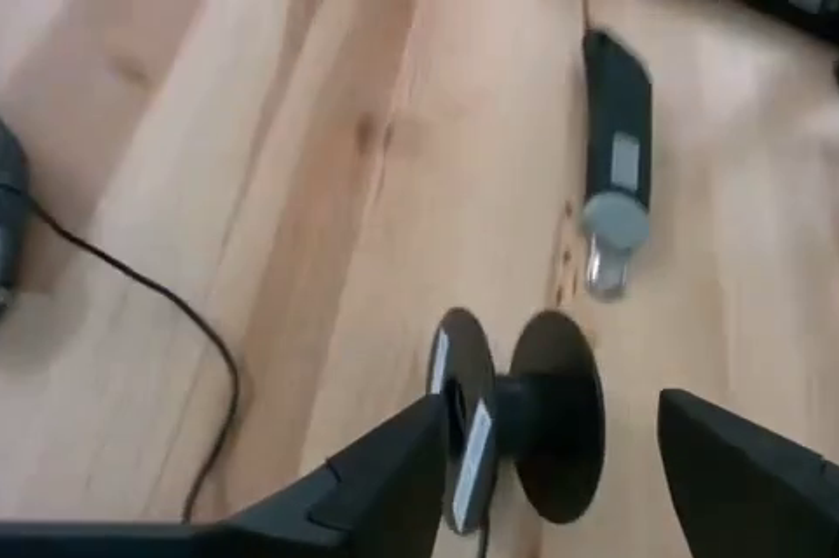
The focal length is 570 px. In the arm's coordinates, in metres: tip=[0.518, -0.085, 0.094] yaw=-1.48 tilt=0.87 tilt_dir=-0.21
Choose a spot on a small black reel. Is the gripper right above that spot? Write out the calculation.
Small black reel: at (522, 419)
Spot straight below the gripper: (472, 472)
Gap right in the image ≈ 0.017 m
Gap up in the image ≈ 0.019 m
Image right, in the arm's axes = (cos(yaw), sin(yaw)) = (cos(-1.48), sin(-1.48)) = (0.091, -0.996)
Image up, in the arm's axes = (-sin(yaw), cos(yaw)) = (0.996, 0.091)
Move = gap right × image right + gap up × image up = 0.017 × (0.091, -0.996) + 0.019 × (0.996, 0.091) = (0.020, -0.015) m
Target = tip + move = (0.518, -0.085) + (0.020, -0.015) = (0.538, -0.100) m
Length of the move = √(0.020² + (-0.015)²) = 0.025 m
Lined up (within 0.02 m)? 0.025 ≥ 0.02, so no
